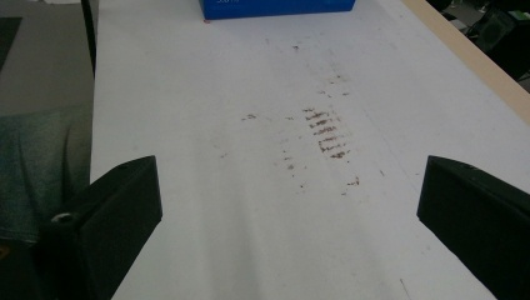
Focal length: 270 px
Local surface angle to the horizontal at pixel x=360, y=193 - 0°
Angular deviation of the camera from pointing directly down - 34°
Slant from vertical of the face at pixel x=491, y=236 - 3°
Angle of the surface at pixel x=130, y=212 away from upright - 8°
